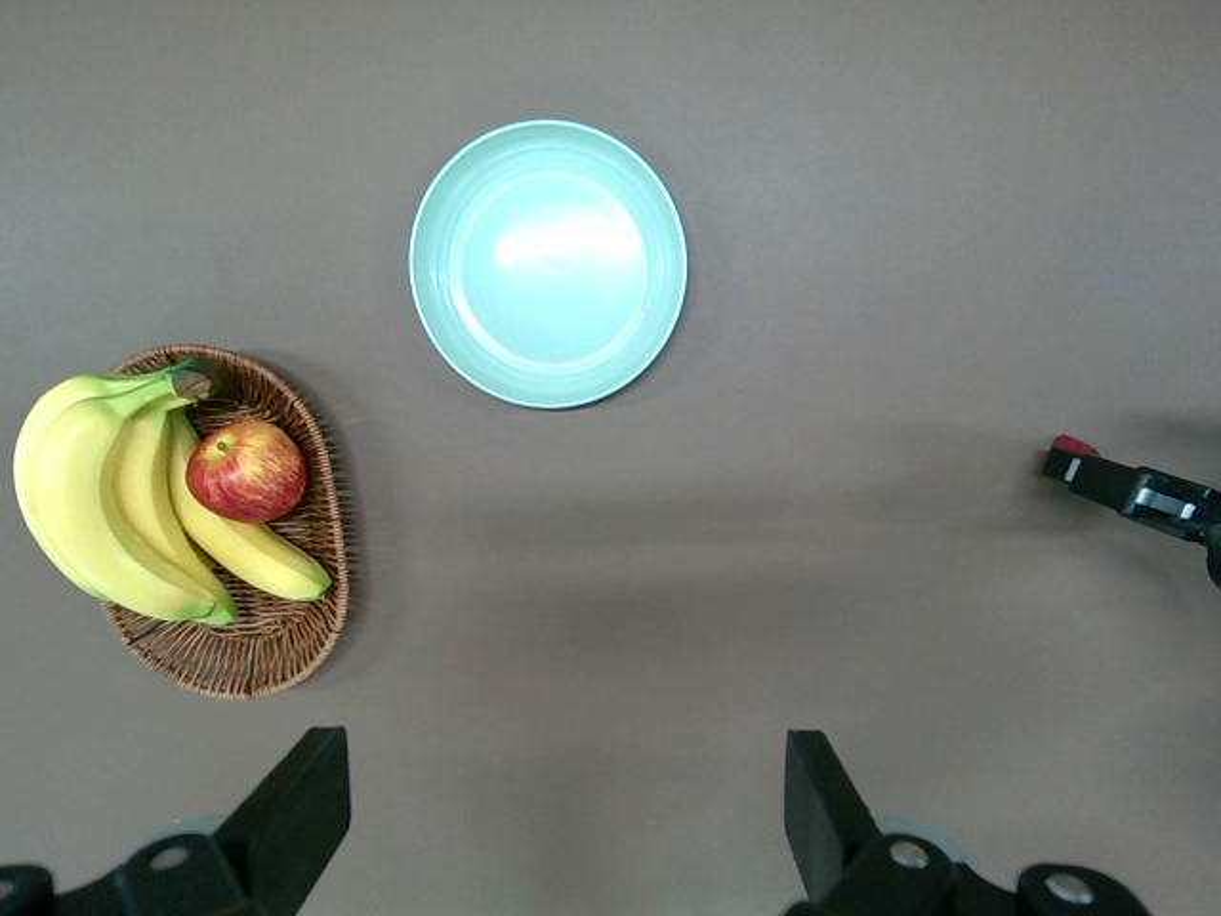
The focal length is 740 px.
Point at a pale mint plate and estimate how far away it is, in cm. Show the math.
Position in the image: (548, 247)
Edges: (547, 121), (547, 407)
Apparent size = 407 - 121 = 286 px
Actual size: about 19.9 cm
Depth = focal length * actual size / apparent size = 740 * 19.9 / 286 = 51.5 cm
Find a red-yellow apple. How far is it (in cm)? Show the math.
Position in the image: (248, 472)
Edges: (210, 435), (287, 512)
Apparent size = sqrt((287 - 210)^2 + (512 - 435)^2) = 109 px
Actual size: about 7.6 cm
Depth = focal length * actual size / apparent size = 740 * 7.6 / 109 = 51.6 cm
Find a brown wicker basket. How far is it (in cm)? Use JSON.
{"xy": [277, 640], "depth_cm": 60.1}
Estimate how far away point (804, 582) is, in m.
0.575
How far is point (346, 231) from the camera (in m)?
0.551
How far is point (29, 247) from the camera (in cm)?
56.8
